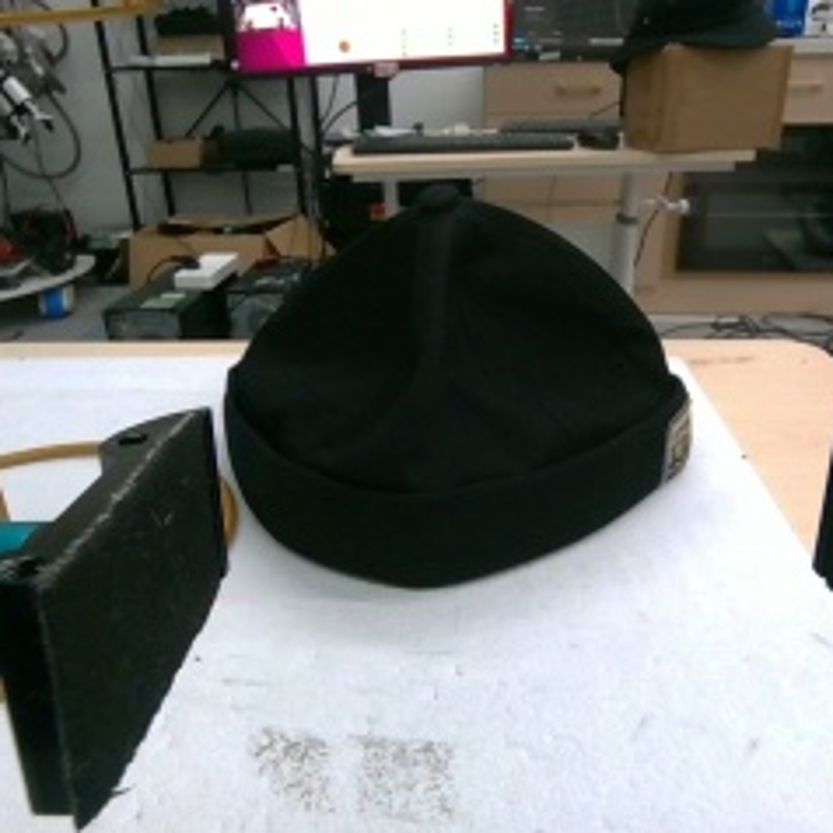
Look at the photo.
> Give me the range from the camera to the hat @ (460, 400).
273 mm.
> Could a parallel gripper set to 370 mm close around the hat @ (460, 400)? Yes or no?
Yes.
